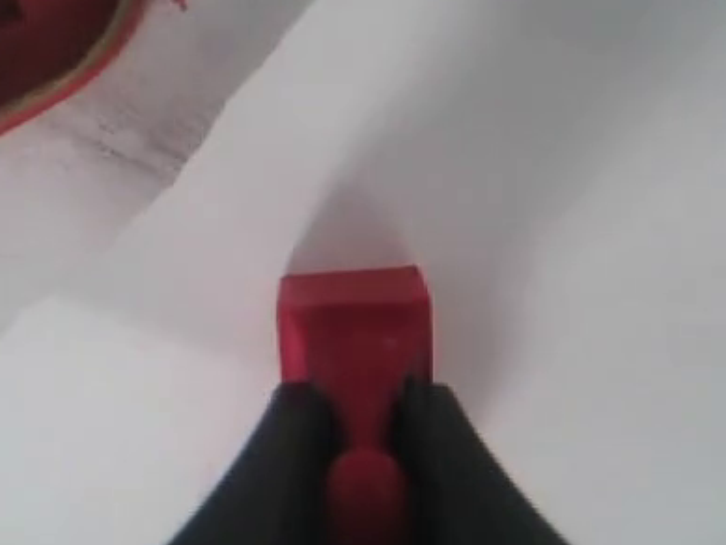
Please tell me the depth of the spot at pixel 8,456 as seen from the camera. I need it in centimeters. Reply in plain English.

From where the picture was taken, the spot at pixel 8,456 is about 17.0 centimeters away.

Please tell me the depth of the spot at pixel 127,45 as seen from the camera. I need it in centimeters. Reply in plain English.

From where the picture was taken, the spot at pixel 127,45 is about 15.8 centimeters away.

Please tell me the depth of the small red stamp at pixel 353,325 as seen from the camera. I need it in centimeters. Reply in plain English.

From where the picture was taken, the small red stamp at pixel 353,325 is about 11.7 centimeters away.

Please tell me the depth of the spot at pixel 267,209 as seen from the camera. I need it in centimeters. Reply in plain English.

From where the picture was taken, the spot at pixel 267,209 is about 16.5 centimeters away.

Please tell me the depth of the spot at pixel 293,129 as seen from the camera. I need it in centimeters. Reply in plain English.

From where the picture was taken, the spot at pixel 293,129 is about 16.3 centimeters away.

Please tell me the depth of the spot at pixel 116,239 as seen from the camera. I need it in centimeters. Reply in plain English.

From where the picture was taken, the spot at pixel 116,239 is about 16.4 centimeters away.

